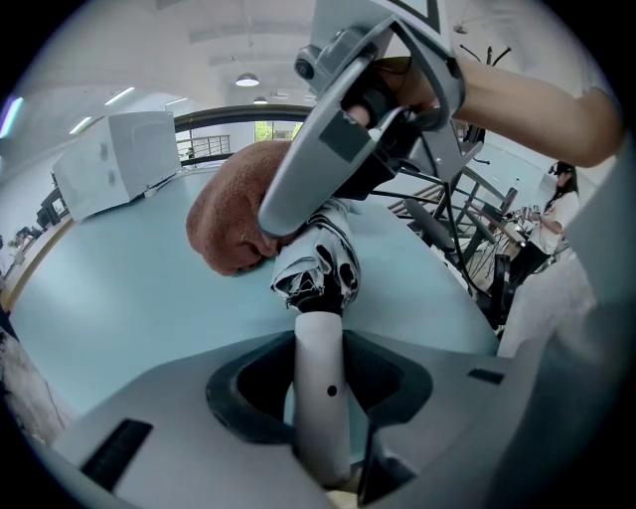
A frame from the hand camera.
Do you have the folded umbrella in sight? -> yes
